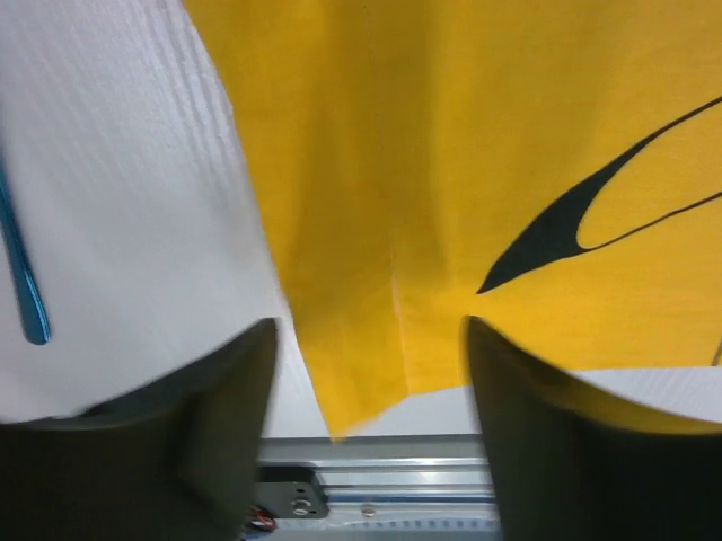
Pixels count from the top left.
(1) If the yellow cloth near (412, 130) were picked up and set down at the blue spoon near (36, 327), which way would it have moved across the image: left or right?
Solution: left
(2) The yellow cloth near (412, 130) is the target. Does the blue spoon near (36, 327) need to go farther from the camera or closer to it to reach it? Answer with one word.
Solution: closer
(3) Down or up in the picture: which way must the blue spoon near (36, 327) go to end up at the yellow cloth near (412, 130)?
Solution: up
